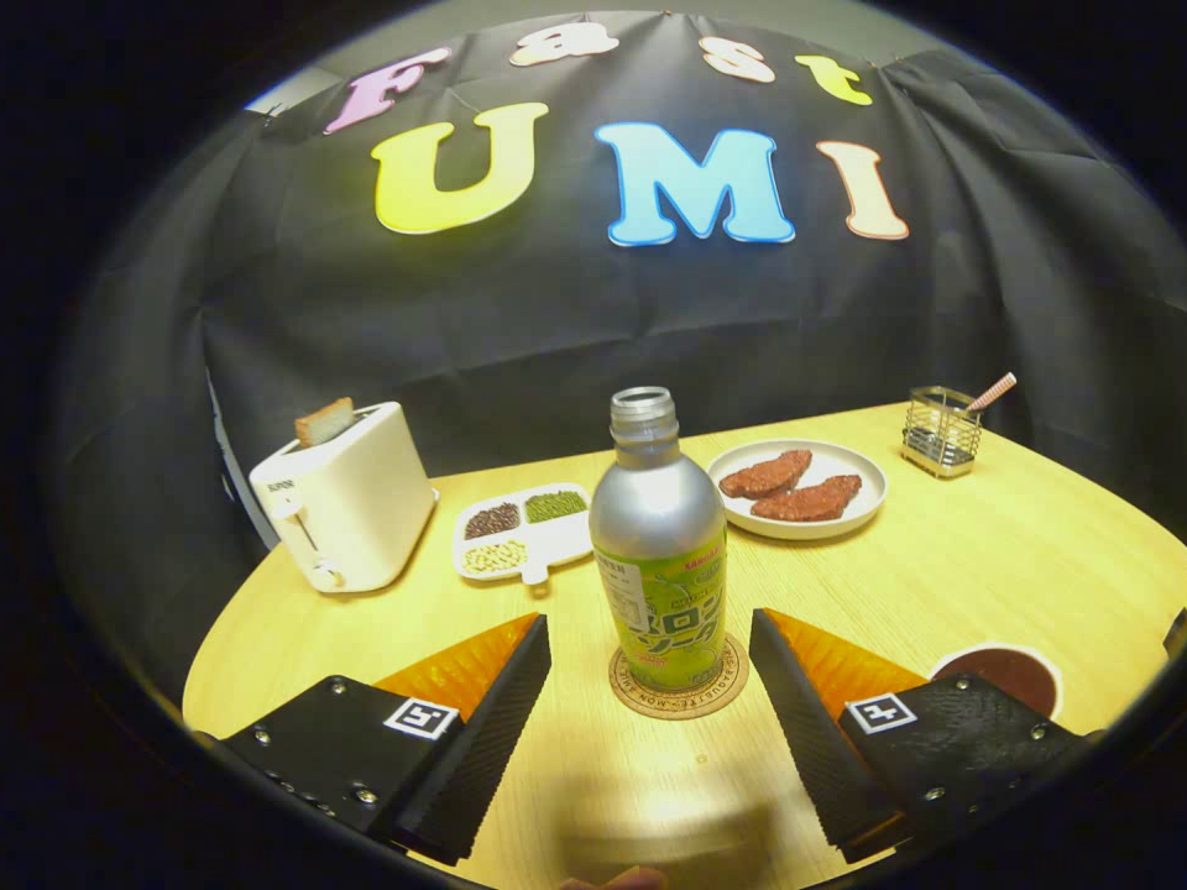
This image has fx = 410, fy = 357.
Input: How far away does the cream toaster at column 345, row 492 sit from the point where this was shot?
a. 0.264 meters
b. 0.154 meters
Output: a
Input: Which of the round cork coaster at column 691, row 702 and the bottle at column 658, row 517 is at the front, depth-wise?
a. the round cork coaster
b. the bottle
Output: b
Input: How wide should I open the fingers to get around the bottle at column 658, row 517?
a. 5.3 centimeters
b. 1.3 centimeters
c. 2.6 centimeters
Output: a
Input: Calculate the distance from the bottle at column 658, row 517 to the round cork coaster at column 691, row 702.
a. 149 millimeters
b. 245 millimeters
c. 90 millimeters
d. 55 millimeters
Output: a
